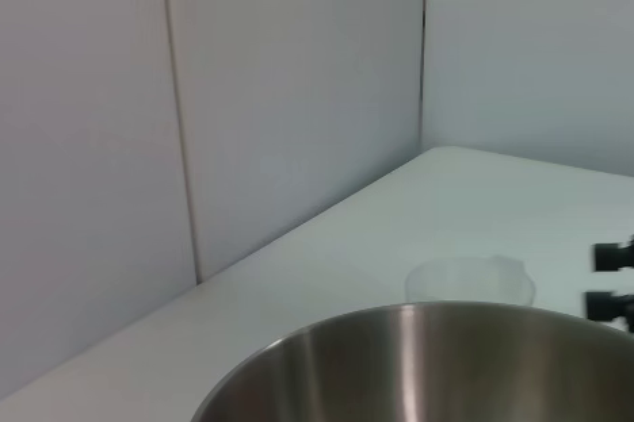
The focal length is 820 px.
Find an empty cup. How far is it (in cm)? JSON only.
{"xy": [470, 283], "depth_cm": 61.1}
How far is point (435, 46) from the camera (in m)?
0.854
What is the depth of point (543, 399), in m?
0.398
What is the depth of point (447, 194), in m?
0.772
